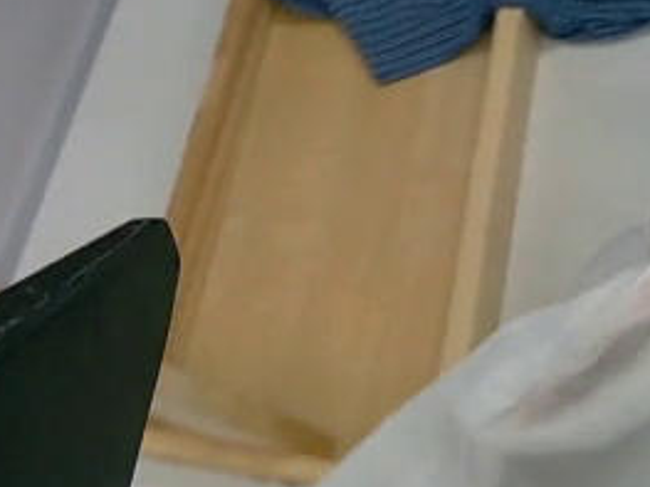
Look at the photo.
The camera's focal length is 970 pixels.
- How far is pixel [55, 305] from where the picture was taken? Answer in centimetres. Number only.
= 11.4
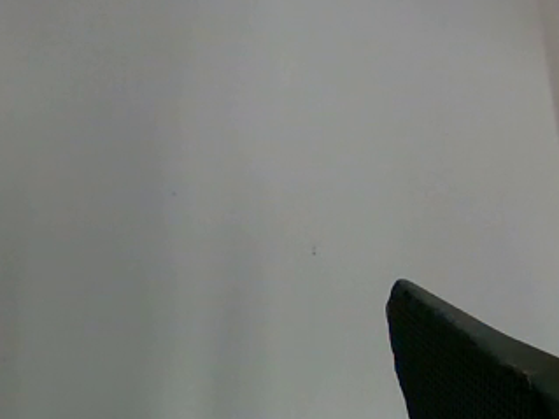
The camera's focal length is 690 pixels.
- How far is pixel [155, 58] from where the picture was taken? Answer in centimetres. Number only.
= 41.5
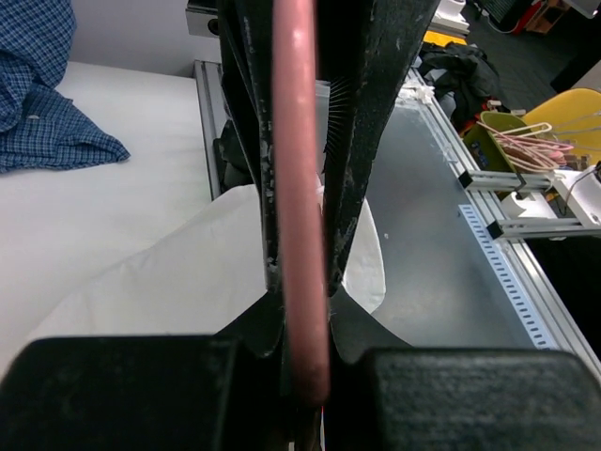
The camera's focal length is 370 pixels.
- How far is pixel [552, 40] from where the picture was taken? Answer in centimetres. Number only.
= 385.8
